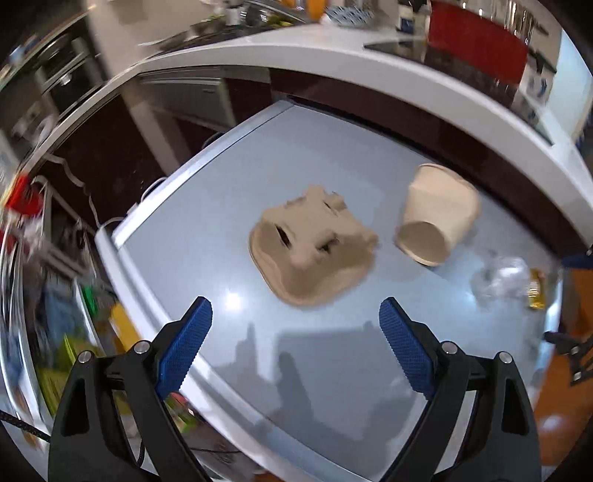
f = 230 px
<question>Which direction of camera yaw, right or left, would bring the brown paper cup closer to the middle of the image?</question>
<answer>right</answer>
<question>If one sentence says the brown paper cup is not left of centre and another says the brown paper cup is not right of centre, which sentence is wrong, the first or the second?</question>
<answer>the second</answer>
